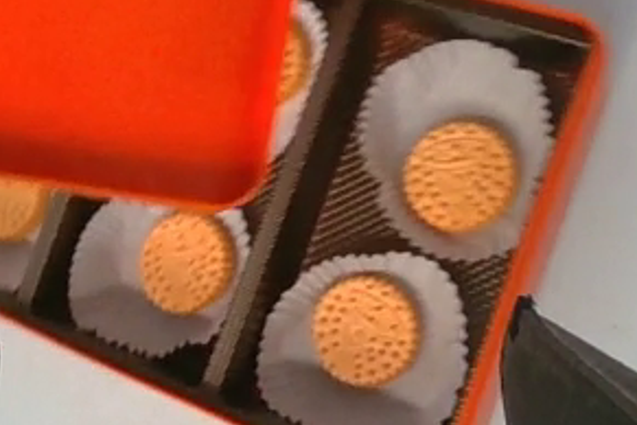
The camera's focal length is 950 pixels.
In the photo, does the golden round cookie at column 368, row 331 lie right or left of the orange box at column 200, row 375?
Right
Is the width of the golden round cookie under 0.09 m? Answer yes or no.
Yes
